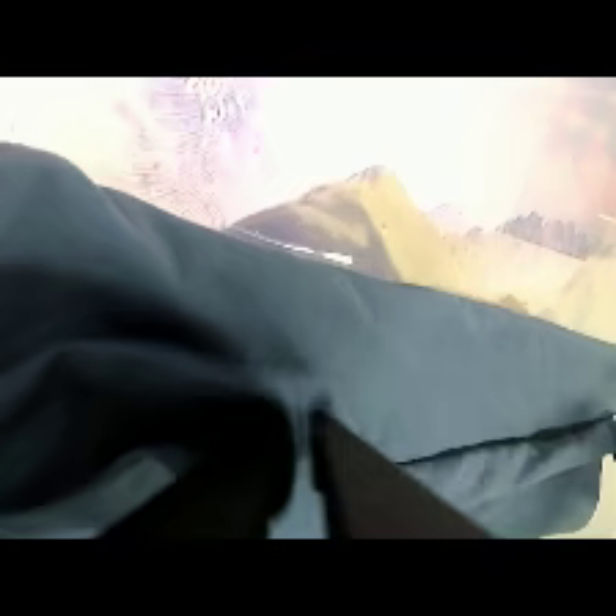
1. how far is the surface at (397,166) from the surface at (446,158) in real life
3.2 cm
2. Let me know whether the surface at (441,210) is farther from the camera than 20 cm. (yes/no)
yes
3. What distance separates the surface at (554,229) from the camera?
37.7 cm
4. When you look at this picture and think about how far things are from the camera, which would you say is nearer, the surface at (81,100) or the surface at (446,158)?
the surface at (81,100)
